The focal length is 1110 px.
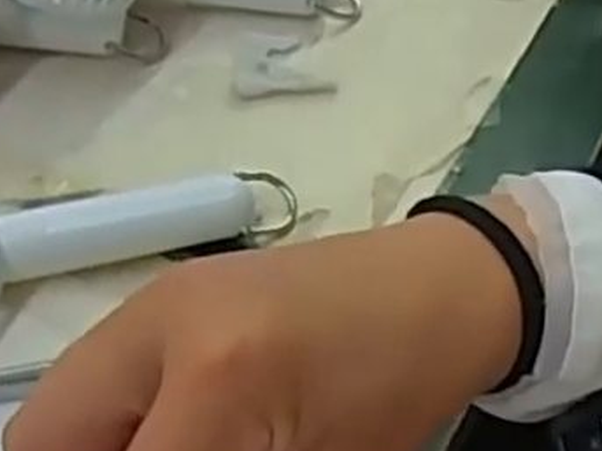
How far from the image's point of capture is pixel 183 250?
43.3 cm

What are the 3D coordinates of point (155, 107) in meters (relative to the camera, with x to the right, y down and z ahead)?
(-0.065, -0.053, 0.503)

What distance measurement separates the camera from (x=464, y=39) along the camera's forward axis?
519 mm

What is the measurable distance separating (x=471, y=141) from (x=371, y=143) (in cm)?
4.4

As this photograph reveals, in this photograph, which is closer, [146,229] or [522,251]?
[522,251]

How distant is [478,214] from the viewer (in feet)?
0.925

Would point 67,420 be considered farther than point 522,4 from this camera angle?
No

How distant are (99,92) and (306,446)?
1.013 feet

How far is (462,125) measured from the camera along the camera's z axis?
0.481 meters

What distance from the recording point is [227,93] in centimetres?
50.7

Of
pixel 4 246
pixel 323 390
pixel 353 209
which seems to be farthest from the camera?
pixel 353 209

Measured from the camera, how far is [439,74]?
0.504 metres

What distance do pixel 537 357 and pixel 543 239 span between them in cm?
2.9

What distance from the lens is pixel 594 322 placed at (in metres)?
0.274

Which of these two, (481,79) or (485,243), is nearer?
(485,243)

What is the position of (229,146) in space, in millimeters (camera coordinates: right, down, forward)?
(-31, -34, 482)

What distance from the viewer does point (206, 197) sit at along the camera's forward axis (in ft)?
1.397

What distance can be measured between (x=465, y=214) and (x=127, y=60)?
0.911 ft

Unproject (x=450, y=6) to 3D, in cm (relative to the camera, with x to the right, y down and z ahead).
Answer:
(7.3, -10.8, 54.1)

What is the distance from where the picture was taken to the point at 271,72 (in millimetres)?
509

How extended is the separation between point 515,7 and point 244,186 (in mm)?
190

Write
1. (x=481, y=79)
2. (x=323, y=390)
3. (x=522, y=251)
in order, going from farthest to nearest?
1. (x=481, y=79)
2. (x=522, y=251)
3. (x=323, y=390)

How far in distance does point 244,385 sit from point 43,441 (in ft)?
0.153
